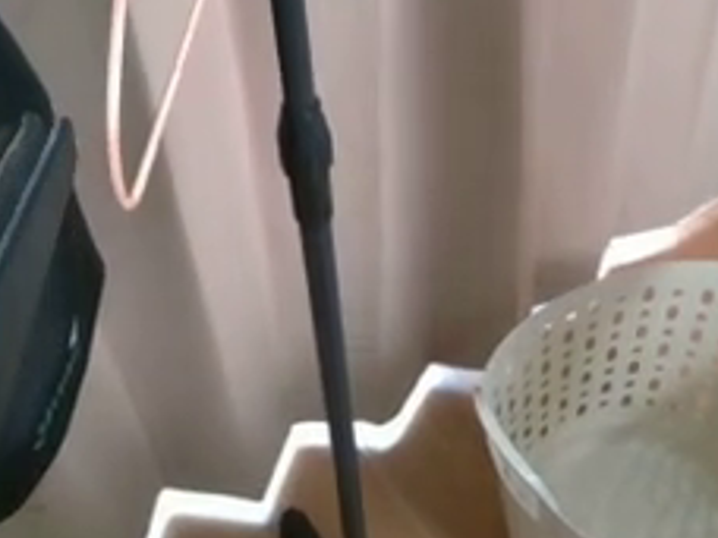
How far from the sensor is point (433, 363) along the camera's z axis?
1514 millimetres

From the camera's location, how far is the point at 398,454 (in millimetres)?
1458

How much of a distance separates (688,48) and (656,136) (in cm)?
14.6

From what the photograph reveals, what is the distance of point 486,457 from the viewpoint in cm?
144.6

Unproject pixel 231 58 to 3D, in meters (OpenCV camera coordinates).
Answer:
(-0.121, -0.201, 0.969)

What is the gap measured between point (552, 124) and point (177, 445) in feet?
2.017

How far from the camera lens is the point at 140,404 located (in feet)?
4.090

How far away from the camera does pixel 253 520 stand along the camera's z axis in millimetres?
1396

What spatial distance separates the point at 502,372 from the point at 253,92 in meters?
0.424

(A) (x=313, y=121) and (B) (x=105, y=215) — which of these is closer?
(A) (x=313, y=121)

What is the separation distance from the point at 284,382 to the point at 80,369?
1.905 ft

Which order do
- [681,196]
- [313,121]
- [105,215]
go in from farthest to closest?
[681,196]
[105,215]
[313,121]

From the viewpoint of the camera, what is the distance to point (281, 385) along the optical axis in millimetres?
1367

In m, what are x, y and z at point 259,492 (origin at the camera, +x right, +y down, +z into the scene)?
(-0.133, 0.293, 1.410)

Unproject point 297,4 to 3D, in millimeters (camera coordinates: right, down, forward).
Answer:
(-36, -151, 580)

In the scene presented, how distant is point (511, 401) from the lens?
1.240m

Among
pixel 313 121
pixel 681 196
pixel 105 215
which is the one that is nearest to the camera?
pixel 313 121

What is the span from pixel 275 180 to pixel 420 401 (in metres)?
0.526

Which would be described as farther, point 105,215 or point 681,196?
point 681,196

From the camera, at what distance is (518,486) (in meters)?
1.024

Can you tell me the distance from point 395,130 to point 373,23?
6.30 inches

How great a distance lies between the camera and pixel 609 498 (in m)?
1.364

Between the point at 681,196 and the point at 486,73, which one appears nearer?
the point at 486,73
